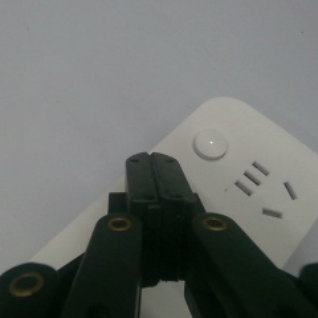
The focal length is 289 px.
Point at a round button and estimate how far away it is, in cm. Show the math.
Position in the image: (211, 144)
Endpoints: (194, 144), (227, 144)
Size in the image = 227 − 194 = 33 px
True size ≈ 1.4 cm
Distance = focal length × true size ÷ size in the image = 289 × 1.4 ÷ 33 = 12.3 cm
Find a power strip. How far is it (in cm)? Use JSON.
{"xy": [262, 184], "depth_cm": 11.8}
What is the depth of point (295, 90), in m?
0.18
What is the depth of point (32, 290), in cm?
5.3
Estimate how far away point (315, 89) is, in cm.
18.2
